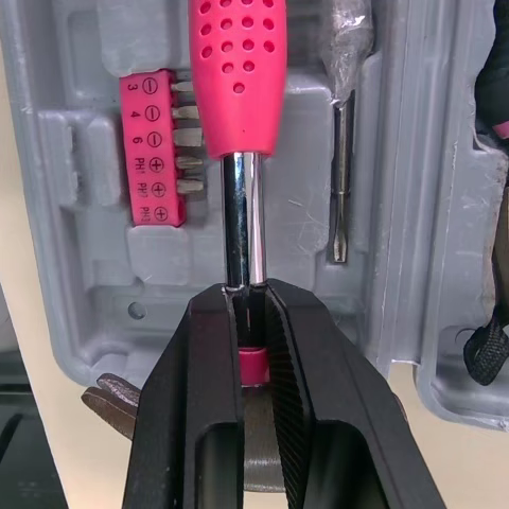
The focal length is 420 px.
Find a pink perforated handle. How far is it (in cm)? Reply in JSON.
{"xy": [238, 36], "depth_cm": 9.0}
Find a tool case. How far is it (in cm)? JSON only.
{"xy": [411, 292], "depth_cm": 12.6}
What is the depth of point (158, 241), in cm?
14.1
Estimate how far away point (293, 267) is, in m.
0.136
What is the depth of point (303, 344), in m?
0.069
